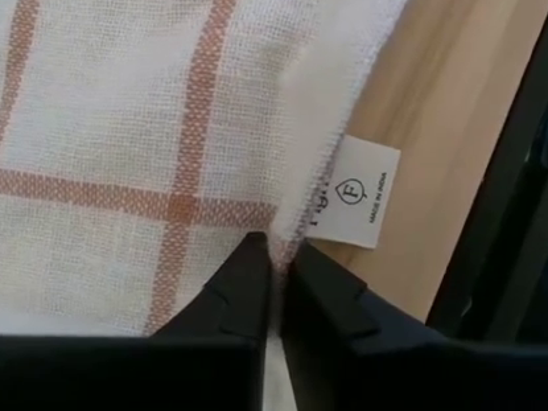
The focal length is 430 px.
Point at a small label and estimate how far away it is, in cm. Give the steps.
Position in the image: (350, 206)
Edge pixels: (341, 241), (367, 141)
Size in pixels = √((367 - 341)² + (241 - 141)²) = 103 px
Real size ≈ 2.6 cm
Depth = focal length × real size / size in pixels = 430 × 2.6 / 103 = 10.9 cm
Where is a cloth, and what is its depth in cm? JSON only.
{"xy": [74, 95], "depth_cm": 11.7}
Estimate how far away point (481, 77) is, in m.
0.104
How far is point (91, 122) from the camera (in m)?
0.115
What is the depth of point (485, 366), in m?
0.034
